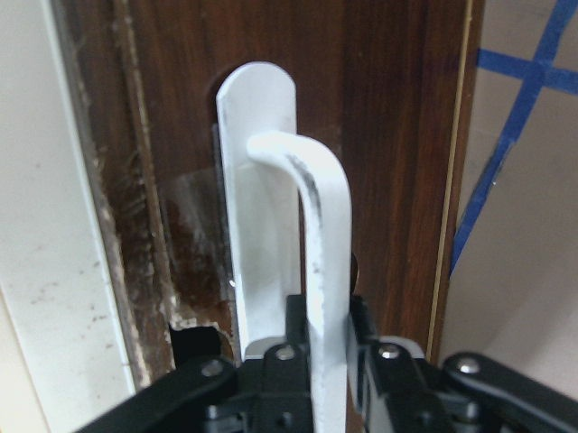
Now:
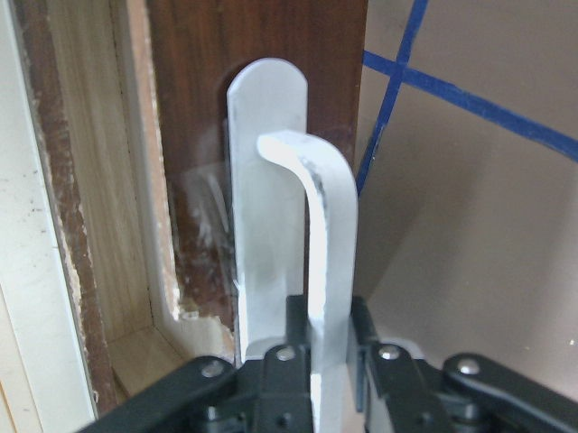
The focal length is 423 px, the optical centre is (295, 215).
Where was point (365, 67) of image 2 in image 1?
[482, 70]
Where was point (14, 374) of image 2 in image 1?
out of view
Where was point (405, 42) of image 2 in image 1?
[550, 35]
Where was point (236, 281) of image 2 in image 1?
moved
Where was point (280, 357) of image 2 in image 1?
moved
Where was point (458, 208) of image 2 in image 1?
out of view
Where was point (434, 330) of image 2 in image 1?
out of view
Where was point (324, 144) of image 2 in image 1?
moved
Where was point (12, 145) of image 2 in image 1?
[63, 230]
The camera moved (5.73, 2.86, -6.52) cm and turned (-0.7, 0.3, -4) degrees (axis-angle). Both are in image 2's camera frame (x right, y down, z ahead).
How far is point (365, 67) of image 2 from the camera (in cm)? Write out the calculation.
In image 1: (482, 70)
Lens distortion: small
Corrected for the turn = (482, 70) rotated by (0.7, -0.3, 4) degrees = (490, 78)
Disparity in x = 490 - 365 = 125 px
Pixels from centre = 490 - 295 = 195 px
Depth = (focal length × move right - pixels from centre × move ahead) / disparity = (423 × 5.73 - 195 × (-6.52)) / 125 = (2423.79 - (-1271.4)) / 125 = 3695.19 / 125 = 29.6 cm
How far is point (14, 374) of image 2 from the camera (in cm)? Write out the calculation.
In image 1: out of view, so can't triangulate
Estimated depth ≈ 21.6 cm
